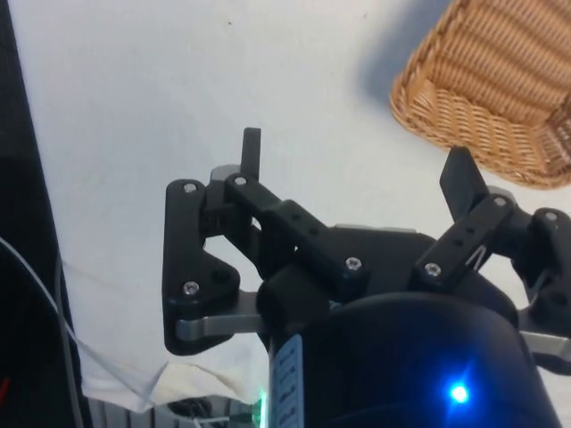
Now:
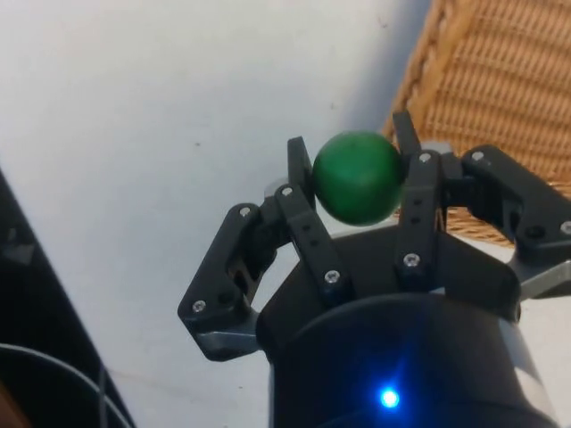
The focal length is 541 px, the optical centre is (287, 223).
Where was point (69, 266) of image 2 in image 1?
[51, 131]
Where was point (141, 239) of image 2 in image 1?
[139, 115]
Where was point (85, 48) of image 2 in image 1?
out of view
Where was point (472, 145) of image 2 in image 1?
[471, 79]
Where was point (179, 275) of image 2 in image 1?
[166, 160]
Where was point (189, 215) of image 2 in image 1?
[197, 99]
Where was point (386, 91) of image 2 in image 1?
[415, 15]
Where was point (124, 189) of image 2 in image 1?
[138, 59]
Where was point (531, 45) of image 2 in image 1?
[542, 2]
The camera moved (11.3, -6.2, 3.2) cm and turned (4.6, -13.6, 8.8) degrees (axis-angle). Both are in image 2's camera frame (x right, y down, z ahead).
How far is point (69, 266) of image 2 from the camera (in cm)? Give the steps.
In image 1: (51, 131)
Lens distortion: small
Without the rotation = (51, 131) rotated by (-4.6, 13.6, -8.8) degrees = (186, 205)
Disparity in x = 186 - 69 = 117 px
Pixels from centre = 186 - 287 = -101 px
Depth = (focal length * move right - pixels from centre * move ahead) / disparity = (541 * 11.3 - (-101) * 3.2) / 117 = (6113.3 - (-323.2)) / 117 = 6436.5 / 117 = 55.0 cm
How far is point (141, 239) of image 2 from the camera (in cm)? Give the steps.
In image 1: (139, 115)
Lens distortion: small
Without the rotation = (139, 115) rotated by (-4.6, 13.6, -8.8) degrees = (261, 176)
Disparity in x = 261 - 141 = 120 px
Pixels from centre = 261 - 287 = -26 px
Depth = (focal length * move right - pixels from centre * move ahead) / disparity = (541 * 11.3 - (-26) * 3.2) / 120 = (6113.3 - (-83.2)) / 120 = 6196.5 / 120 = 51.6 cm
